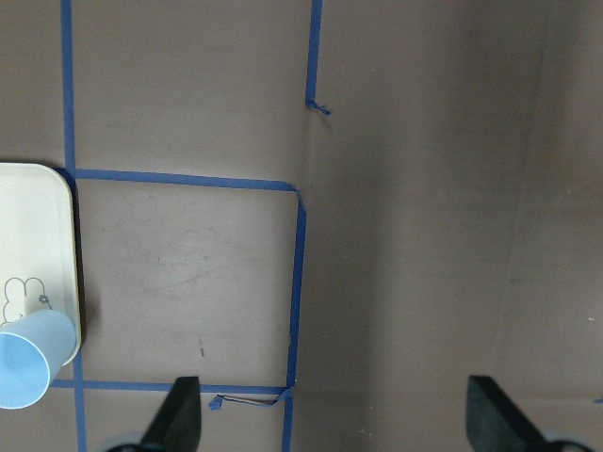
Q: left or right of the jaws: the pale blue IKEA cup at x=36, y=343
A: Left
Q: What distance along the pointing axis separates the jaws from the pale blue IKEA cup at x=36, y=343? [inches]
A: About 8.9 in
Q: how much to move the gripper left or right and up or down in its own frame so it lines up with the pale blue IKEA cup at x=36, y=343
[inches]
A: Left: 10.1 in / down: 2.9 in
